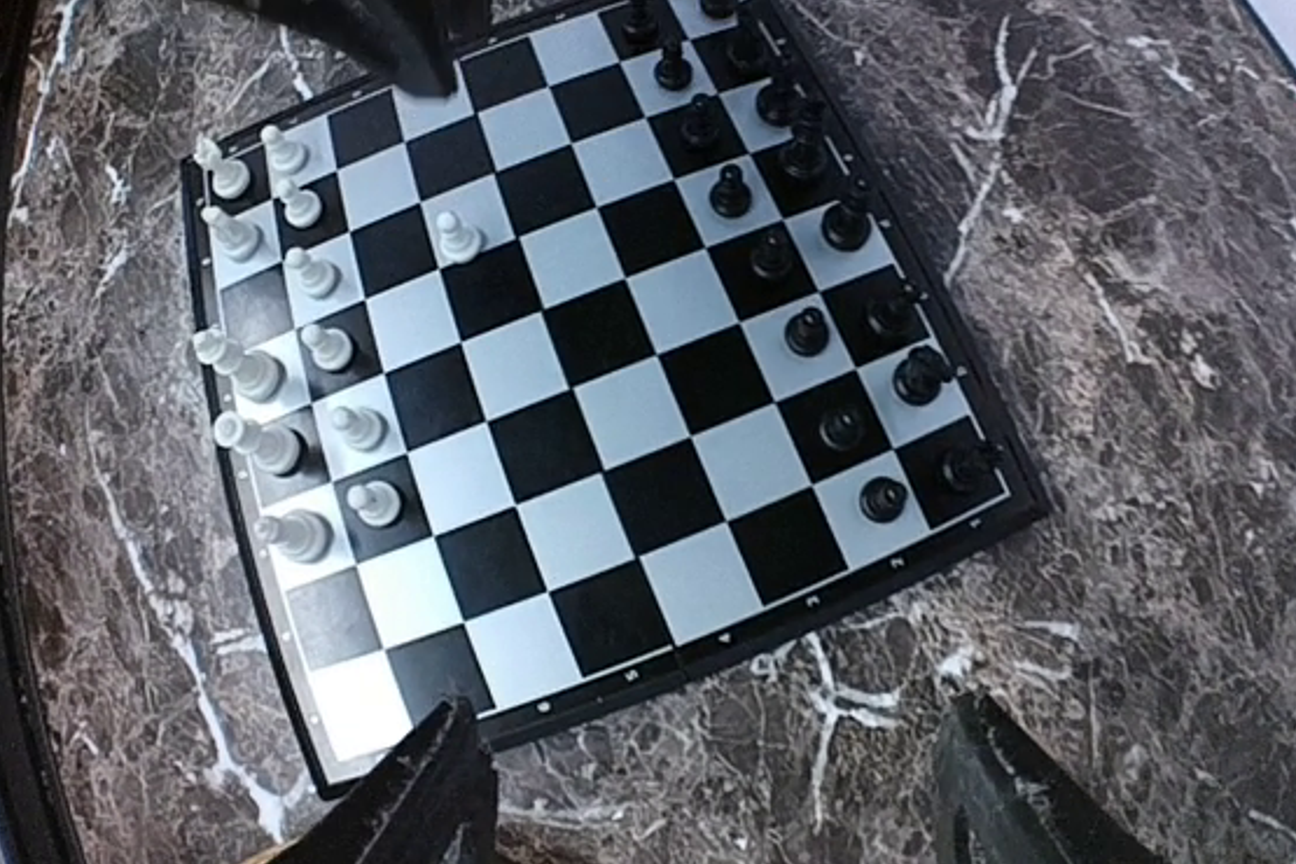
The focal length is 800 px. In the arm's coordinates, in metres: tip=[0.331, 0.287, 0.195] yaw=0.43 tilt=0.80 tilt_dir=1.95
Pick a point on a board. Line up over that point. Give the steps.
Board: pixel (631, 512)
Going straight down, the gripper lands at: (695, 667)
Offset right in the image ~ -0.021 m
Offset up in the image ~ 0.053 m
Image right, in the arm's axes = (cos(yaw), sin(yaw)) = (cos(0.43), sin(0.43)) = (0.909, 0.417)
Image up, in the arm's axes = (-sin(yaw), cos(yaw)) = (-0.417, 0.909)
Move = offset right * image right + offset up * image up = -0.021 * (0.909, 0.417) + 0.053 * (-0.417, 0.909) = (-0.041, 0.039) m
New position = tip + move = (0.331, 0.287) + (-0.041, 0.039) = (0.290, 0.326) m
Distance to move = sqrt((-0.041)**2 + 0.039**2) = 0.057 m
Lined up before the move (within 0.02 m)? 0.057 >= 0.02, so no
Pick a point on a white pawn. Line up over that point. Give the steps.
White pawn: pixel (269, 447)
Going straight down, the gripper lands at: (695, 667)
Offset right in the image ~ -0.153 m
Offset up in the image ~ 0.068 m
Image right, in the arm's axes = (cos(yaw), sin(yaw)) = (cos(0.43), sin(0.43)) = (0.909, 0.417)
Image up, in the arm's axes = (-sin(yaw), cos(yaw)) = (-0.417, 0.909)
Move = offset right * image right + offset up * image up = -0.153 * (0.909, 0.417) + 0.068 * (-0.417, 0.909) = (-0.167, -0.002) m
New position = tip + move = (0.331, 0.287) + (-0.167, -0.002) = (0.164, 0.285) m
Distance to move = sqrt((-0.167)**2 + (-0.002)**2) = 0.167 m
Lined up before the move (within 0.02 m)? 0.167 >= 0.02, so no
